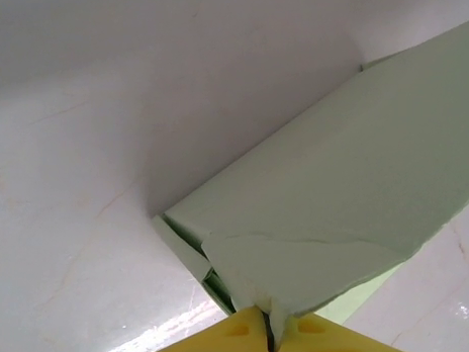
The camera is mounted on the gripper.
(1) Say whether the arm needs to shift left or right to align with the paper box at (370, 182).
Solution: right
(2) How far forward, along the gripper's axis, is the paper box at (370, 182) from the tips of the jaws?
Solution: 1.1 in
